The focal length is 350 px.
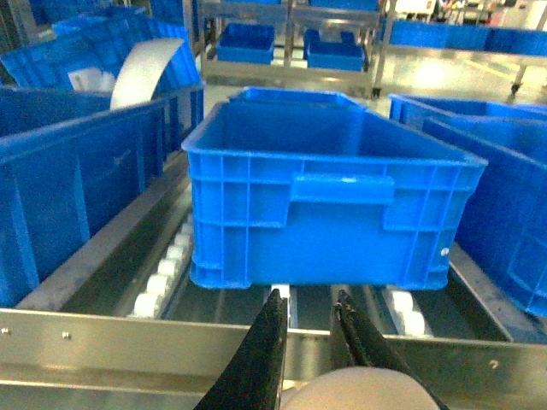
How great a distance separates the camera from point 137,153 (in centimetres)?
59.6

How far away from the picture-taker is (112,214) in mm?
523

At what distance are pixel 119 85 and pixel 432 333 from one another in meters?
0.67

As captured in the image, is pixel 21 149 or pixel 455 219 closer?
pixel 21 149

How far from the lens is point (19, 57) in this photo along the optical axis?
2.334 ft

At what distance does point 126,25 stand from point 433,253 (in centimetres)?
70.2

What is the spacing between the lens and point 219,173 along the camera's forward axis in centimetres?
33.0

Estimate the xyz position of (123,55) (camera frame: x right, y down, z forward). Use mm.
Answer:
(-326, -326, 700)

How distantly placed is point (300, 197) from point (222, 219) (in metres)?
0.08

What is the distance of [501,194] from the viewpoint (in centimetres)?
42.9

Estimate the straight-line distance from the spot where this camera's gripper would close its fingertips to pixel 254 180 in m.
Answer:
0.24

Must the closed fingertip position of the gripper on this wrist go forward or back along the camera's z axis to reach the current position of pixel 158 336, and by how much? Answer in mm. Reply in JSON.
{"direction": "forward", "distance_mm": 221}

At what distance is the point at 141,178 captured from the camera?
0.62 m

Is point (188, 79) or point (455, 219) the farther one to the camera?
point (188, 79)

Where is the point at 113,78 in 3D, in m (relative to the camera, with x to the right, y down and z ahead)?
(-0.356, -0.287, 0.719)

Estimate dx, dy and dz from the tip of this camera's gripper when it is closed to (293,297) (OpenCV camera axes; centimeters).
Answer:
(0.5, 7.6, 30.0)

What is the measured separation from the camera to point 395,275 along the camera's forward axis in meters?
0.41

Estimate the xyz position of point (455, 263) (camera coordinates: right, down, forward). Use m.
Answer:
(0.225, 0.065, 0.440)

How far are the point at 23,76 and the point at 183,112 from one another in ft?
1.11

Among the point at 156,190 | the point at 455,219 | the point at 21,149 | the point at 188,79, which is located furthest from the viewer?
the point at 188,79

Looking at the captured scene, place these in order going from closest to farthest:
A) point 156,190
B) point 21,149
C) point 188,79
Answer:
point 21,149 → point 156,190 → point 188,79

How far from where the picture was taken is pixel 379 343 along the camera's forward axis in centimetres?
8.1

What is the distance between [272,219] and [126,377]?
0.22 m

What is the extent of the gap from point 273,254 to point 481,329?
0.24 meters

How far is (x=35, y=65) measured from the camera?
0.72 m

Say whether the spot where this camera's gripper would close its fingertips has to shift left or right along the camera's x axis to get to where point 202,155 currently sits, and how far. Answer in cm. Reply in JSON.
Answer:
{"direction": "left", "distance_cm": 8.3}

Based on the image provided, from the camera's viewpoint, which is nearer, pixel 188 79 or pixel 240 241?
pixel 240 241
